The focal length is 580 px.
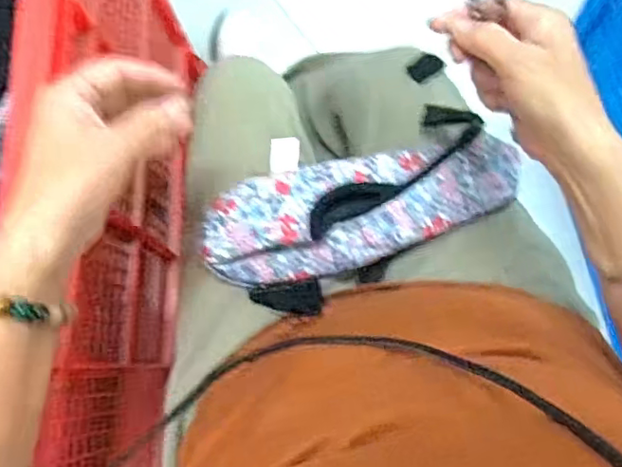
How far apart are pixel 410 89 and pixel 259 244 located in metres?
0.262

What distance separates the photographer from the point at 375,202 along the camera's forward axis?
0.470 metres

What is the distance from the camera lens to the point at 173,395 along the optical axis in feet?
1.558

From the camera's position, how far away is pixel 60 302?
31.4 cm

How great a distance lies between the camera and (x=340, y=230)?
0.467 metres

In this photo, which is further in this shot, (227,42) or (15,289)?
(227,42)

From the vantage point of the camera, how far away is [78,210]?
30.5cm

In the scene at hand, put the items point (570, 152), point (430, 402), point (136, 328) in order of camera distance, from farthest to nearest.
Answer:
1. point (136, 328)
2. point (570, 152)
3. point (430, 402)

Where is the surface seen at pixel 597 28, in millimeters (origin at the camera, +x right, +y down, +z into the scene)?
(374, -267, 726)

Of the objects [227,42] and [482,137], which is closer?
[482,137]

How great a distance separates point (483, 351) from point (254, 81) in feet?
1.006

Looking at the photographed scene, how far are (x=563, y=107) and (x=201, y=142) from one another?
0.313 m

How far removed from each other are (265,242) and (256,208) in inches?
1.10

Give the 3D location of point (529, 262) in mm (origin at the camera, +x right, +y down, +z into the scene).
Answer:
(202, 27, 525)

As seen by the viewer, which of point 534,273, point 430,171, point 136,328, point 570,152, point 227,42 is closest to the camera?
point 570,152

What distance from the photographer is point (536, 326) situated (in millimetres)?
402

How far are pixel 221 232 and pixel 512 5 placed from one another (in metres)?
0.258

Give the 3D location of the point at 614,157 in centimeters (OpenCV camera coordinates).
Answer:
(17.3, -4.4, 31.9)

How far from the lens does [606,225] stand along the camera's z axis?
33.4cm

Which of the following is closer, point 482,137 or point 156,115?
point 156,115

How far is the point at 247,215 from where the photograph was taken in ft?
1.476

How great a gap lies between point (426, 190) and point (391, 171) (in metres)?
0.033

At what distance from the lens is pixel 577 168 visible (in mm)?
331
